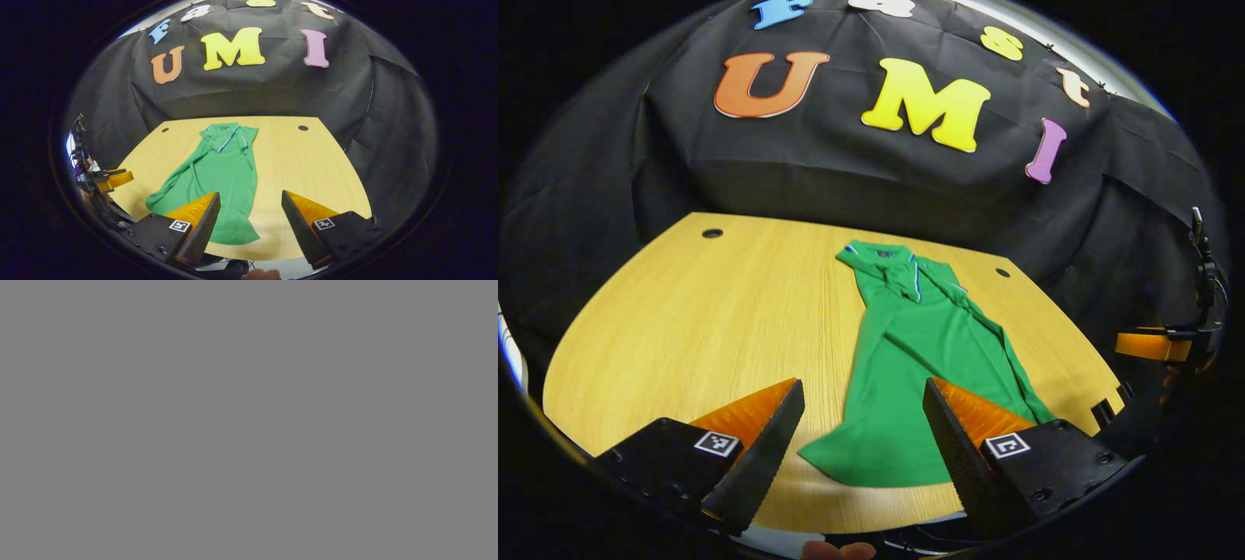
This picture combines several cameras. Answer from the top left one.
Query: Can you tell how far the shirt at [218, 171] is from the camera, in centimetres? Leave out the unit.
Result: 40
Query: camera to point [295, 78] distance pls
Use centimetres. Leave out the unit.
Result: 57
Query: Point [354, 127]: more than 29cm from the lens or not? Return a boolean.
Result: True
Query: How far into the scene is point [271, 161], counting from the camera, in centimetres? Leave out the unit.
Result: 43
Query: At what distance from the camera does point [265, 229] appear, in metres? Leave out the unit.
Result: 0.23
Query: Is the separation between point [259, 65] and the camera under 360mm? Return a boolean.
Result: False
